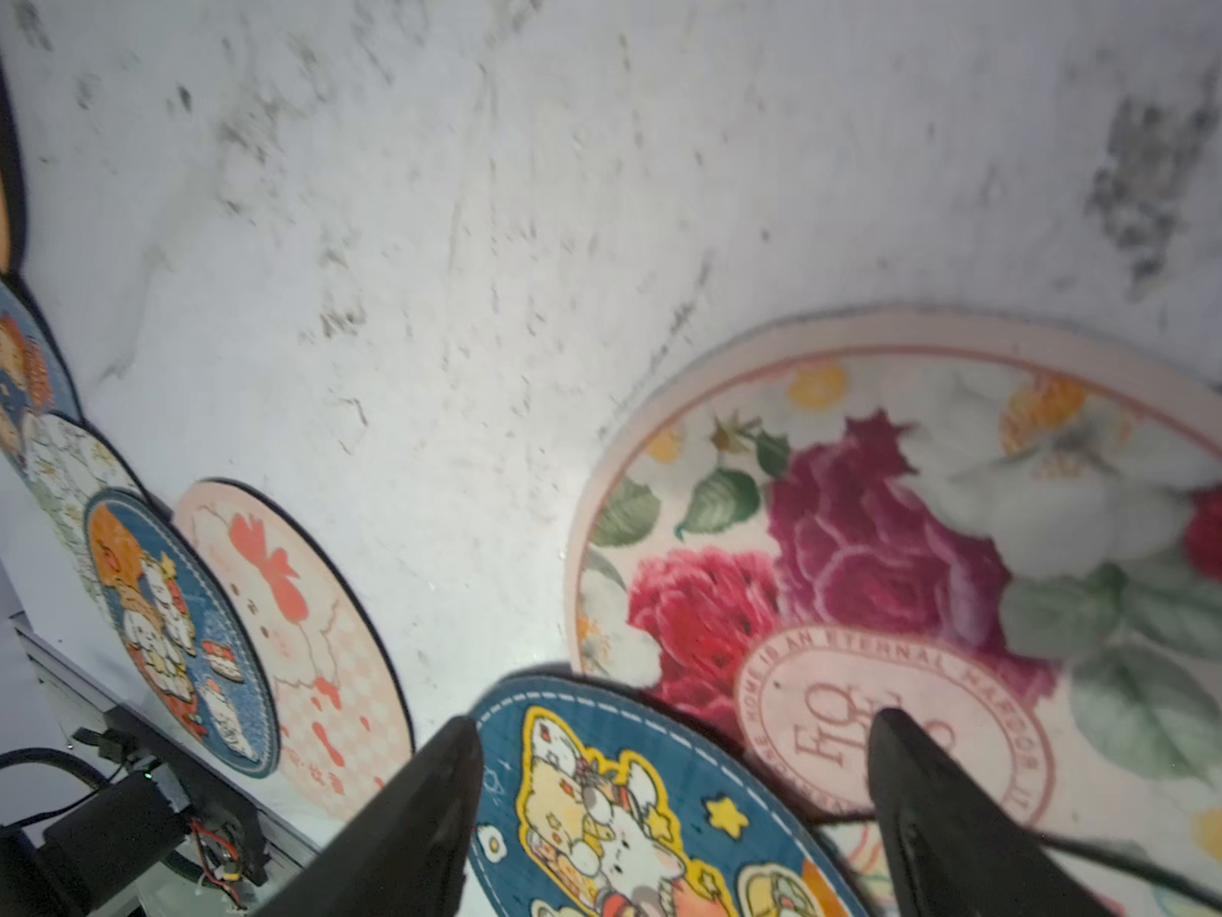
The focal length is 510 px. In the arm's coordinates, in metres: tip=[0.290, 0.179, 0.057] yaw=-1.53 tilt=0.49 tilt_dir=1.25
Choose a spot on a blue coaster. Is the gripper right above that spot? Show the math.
Blue coaster: at (644, 801)
Where the gripper would land: (747, 621)
Error right in the picture: about -0.031 m
Error up in the picture: about -0.072 m
Picture right, in the arm's axes = (cos(yaw), sin(yaw)) = (cos(-1.53), sin(-1.53)) = (0.041, -0.999)
Picture up, in the arm's axes = (-sin(yaw), cos(yaw)) = (0.999, 0.041)
Move = error right * picture right + error up * picture up = -0.031 * (0.041, -0.999) + (-0.072) * (0.999, 0.041) = (-0.073, 0.028) m
Target = tip + move = (0.290, 0.179) + (-0.073, 0.028) = (0.217, 0.207) m
Length of the move = sqrt((-0.073)^2 + 0.028^2) = 0.078 m
Lined up (within 0.02 m)? 0.078 >= 0.02, so no
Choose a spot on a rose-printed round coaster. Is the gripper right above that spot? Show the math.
Rose-printed round coaster: at (938, 539)
Where the gripper would land: (747, 621)
Error right in the picture: about 0.039 m
Error up in the picture: about 0.029 m
Picture right, in the arm's axes = (cos(yaw), sin(yaw)) = (cos(-1.53), sin(-1.53)) = (0.041, -0.999)
Picture up, in the arm's axes = (-sin(yaw), cos(yaw)) = (0.999, 0.041)
Move = error right * picture right + error up * picture up = 0.039 * (0.041, -0.999) + 0.029 * (0.999, 0.041) = (0.031, -0.038) m
Target = tip + move = (0.290, 0.179) + (0.031, -0.038) = (0.321, 0.141) m
Length of the move = sqrt(0.031^2 + (-0.038)^2) = 0.049 m
Lined up (within 0.02 m)? 0.049 >= 0.02, so no
